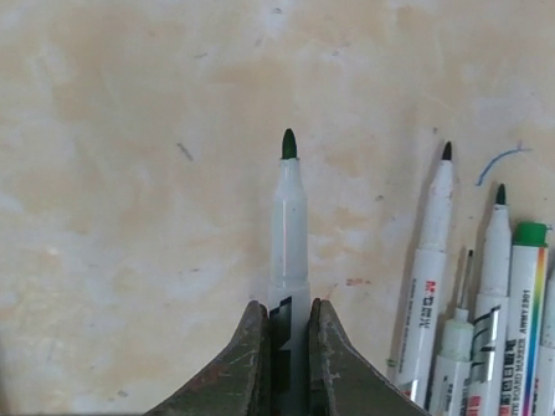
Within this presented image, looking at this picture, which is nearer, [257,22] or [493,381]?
[493,381]

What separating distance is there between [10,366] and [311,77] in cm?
14.3

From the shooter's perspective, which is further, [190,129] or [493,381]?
[190,129]

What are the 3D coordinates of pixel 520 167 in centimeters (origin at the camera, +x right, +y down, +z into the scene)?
(8.1, -1.4, 17.4)

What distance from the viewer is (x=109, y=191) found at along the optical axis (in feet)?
0.612

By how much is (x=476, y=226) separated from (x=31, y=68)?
0.524 ft

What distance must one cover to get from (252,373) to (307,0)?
13.4cm

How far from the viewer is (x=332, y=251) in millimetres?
179

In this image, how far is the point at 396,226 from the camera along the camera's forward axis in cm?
17.7

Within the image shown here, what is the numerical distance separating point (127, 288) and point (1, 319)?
0.045 meters

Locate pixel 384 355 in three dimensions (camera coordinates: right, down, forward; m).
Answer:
(0.036, 0.049, 0.176)

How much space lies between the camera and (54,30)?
0.191 meters

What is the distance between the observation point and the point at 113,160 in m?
0.187

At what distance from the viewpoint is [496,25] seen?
0.581ft

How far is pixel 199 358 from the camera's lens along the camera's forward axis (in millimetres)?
181

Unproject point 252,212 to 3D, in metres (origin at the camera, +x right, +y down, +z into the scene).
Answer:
(-0.008, 0.002, 0.182)

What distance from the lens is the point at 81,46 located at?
0.622ft

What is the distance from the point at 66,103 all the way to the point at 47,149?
0.017m

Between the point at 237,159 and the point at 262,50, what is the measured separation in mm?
38

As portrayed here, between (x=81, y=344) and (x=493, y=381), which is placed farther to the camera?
(x=81, y=344)

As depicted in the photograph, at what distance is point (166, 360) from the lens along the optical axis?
18.2 centimetres
